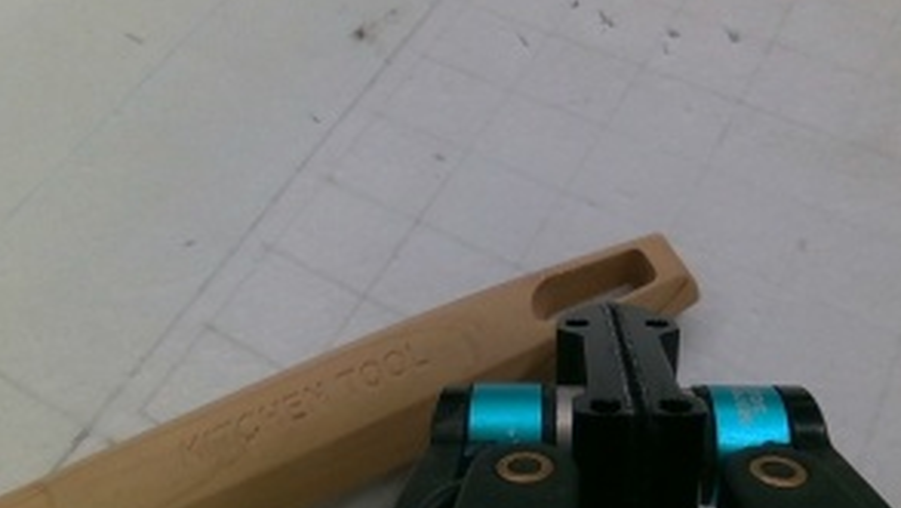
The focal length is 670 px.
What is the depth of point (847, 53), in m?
0.154
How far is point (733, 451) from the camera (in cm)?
7.8
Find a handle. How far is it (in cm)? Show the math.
Pixel: (296, 454)
Opposite edges: (284, 370), (338, 494)
Size in the image = √((338 - 284)² + (494 - 370)²) = 135 px
True size ≈ 2.1 cm
Distance from the camera = focal length × true size / size in the image = 670 × 2.1 / 135 = 10.4 cm
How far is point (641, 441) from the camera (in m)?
0.076
